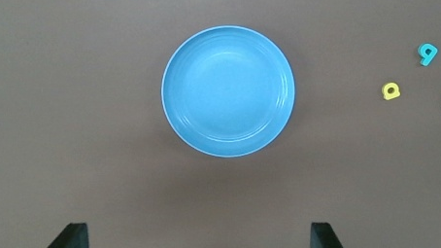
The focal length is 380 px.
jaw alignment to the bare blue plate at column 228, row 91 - 1.6 centimetres right; 2.2 centimetres up
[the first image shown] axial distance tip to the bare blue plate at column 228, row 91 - 41.4 centimetres
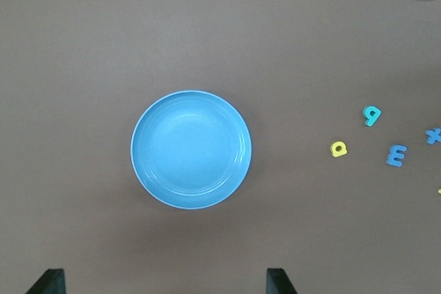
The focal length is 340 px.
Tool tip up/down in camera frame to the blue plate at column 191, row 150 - Up
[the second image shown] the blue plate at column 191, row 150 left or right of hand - Right
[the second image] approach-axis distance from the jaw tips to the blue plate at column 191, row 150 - 41.4 centimetres
